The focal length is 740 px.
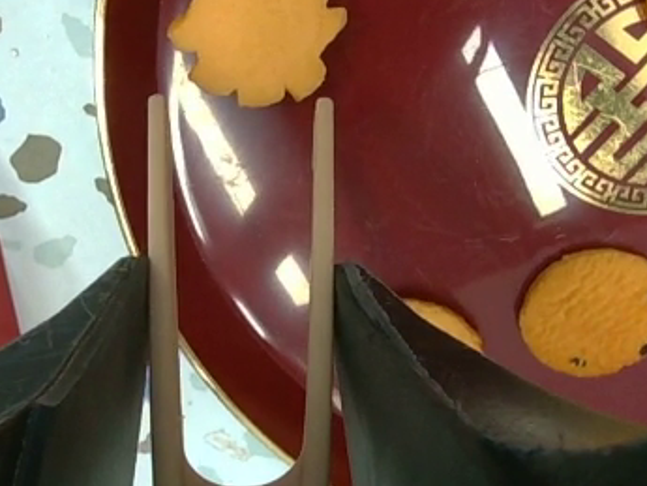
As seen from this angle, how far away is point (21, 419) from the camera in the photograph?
6.9cm

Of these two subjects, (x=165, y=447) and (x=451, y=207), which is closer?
(x=165, y=447)

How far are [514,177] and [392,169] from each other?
3.5 centimetres

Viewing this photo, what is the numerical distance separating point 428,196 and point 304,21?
65 mm

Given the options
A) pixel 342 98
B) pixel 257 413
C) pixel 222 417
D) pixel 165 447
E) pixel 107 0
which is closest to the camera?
pixel 165 447

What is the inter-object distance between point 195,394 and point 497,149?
133 mm

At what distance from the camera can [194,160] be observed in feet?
0.72

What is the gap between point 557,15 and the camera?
0.20 meters

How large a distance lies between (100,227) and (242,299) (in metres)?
0.05

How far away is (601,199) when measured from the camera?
8.63 inches

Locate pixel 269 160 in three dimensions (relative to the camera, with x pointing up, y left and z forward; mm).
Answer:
(25, 16, 219)

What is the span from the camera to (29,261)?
0.24 metres

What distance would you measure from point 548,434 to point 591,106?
0.516 feet

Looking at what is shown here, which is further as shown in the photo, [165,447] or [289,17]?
[289,17]

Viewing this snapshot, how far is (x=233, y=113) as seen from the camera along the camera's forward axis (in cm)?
21.4

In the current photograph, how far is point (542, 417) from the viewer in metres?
0.08

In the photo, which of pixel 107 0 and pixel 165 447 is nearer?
pixel 165 447

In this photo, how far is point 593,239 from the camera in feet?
0.74

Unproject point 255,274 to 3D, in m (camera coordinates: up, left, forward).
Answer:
(-0.010, 0.022, 0.235)

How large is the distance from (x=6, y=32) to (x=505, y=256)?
16.5cm

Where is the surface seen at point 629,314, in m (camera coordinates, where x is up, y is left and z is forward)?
(-0.020, -0.089, 0.227)

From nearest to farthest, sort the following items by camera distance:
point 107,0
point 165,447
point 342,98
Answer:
point 165,447 → point 107,0 → point 342,98

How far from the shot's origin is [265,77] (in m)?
0.19
